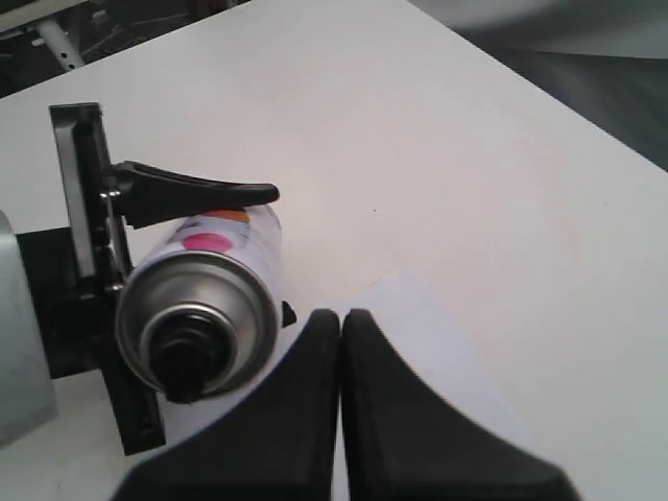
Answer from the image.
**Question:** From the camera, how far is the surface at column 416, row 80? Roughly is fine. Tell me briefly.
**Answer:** The z-distance from the camera to the surface at column 416, row 80 is 55 cm.

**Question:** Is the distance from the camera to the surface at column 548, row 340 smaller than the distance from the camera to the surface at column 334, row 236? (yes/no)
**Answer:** Yes

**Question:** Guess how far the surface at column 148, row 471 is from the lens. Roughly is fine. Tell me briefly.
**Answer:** The depth of the surface at column 148, row 471 is 5 cm.

